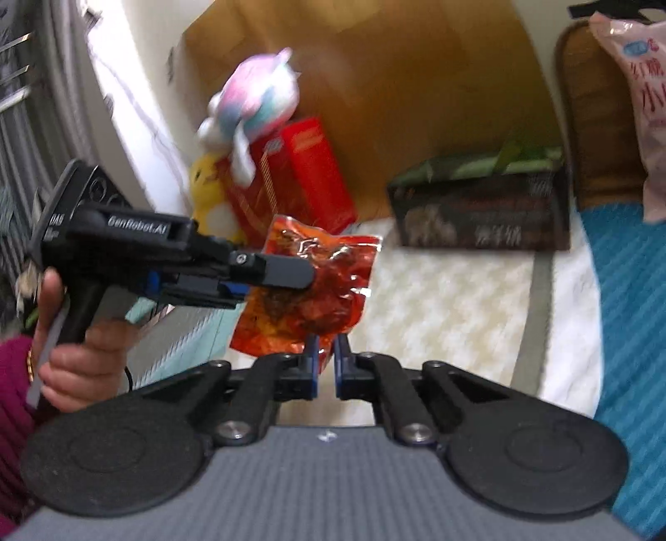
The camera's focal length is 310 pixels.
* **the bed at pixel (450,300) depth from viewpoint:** 23.7 cm
